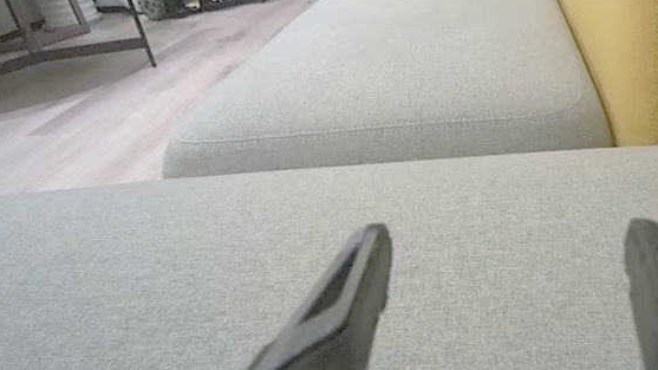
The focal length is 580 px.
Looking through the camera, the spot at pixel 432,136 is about 68.0 centimetres away.
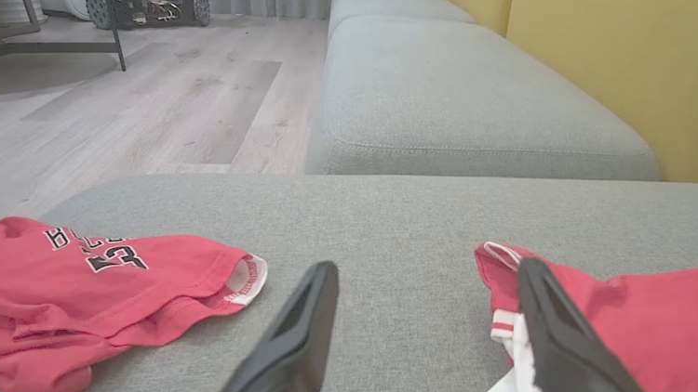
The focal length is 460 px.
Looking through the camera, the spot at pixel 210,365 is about 25.9 centimetres away.
